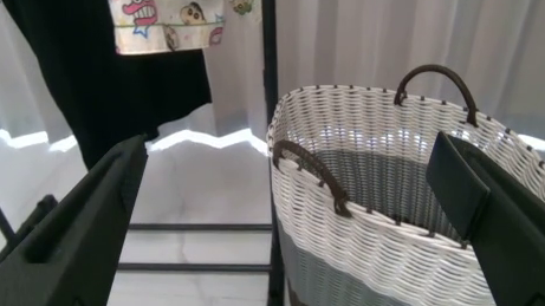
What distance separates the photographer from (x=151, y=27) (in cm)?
55.8

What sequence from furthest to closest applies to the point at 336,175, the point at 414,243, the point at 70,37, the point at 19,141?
the point at 19,141 > the point at 336,175 > the point at 70,37 > the point at 414,243

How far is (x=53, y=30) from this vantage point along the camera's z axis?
630 millimetres

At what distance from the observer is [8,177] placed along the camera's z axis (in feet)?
4.075

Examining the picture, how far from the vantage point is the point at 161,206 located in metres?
1.144

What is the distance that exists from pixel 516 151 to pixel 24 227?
1171mm

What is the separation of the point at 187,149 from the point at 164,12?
0.806 metres

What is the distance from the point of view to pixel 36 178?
1237 millimetres

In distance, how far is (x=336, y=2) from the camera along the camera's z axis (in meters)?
1.152

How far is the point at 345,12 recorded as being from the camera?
3.845 feet

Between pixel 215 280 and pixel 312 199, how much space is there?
50.4 cm

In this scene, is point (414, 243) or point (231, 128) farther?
point (231, 128)

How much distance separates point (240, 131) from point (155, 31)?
0.878 metres

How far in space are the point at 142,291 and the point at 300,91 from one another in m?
0.600

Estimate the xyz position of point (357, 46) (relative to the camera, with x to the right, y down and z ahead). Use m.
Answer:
(0.271, -0.339, 1.238)

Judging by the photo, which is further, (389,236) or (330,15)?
(330,15)

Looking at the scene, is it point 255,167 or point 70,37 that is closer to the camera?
point 70,37

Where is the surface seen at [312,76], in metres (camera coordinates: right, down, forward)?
(0.136, -0.260, 1.311)

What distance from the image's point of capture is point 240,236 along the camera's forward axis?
1.055 m

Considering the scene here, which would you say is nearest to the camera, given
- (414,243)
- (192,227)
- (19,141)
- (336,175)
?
(414,243)

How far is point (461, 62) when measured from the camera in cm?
122.8

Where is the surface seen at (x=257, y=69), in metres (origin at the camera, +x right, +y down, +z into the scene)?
(-0.052, -0.290, 1.329)

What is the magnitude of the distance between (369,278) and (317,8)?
877 millimetres
